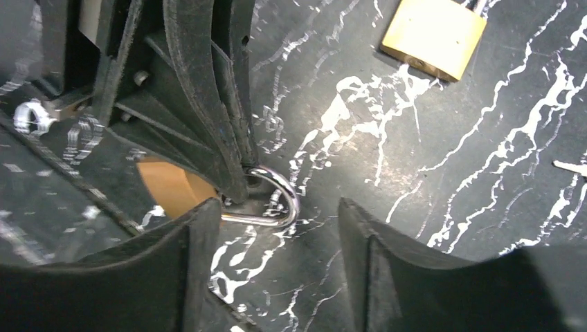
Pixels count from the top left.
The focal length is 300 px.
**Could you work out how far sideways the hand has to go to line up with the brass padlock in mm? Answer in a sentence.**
It's 118 millimeters right.

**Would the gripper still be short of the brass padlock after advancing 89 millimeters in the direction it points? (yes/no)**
yes

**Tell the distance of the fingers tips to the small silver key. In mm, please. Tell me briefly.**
Around 248 millimeters, I'd say.

